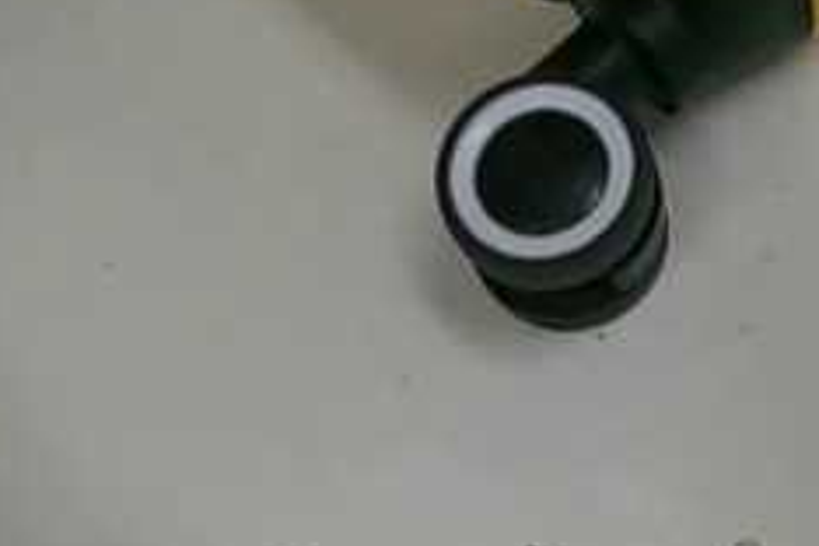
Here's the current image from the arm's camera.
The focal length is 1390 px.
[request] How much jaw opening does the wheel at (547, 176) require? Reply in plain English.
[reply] 2.0 inches, roughly.
